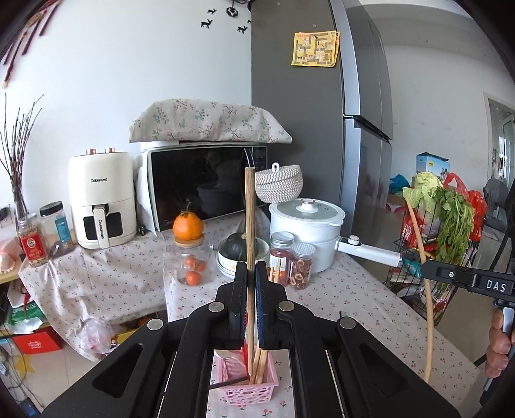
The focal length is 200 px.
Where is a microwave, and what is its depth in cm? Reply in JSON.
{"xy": [206, 183], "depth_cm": 63.2}
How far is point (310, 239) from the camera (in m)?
0.514
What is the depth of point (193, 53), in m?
0.713
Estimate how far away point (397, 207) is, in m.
2.207
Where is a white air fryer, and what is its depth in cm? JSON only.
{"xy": [102, 212], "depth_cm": 42.2}
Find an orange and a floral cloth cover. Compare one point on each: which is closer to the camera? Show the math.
Orange: pixel (188, 226), depth ≈ 48.6 cm
Floral cloth cover: pixel (209, 120), depth ≈ 54.6 cm
Comparison: 48.6 < 54.6
Closer: orange
